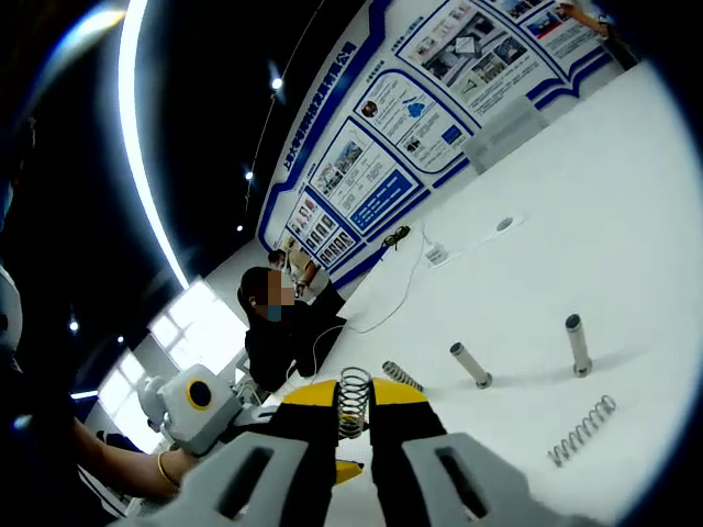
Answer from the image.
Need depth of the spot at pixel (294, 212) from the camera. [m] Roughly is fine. roughly 3.5 m
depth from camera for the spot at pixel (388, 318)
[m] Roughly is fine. roughly 0.5 m
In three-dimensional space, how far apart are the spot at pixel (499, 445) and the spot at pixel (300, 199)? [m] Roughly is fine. roughly 3.5 m
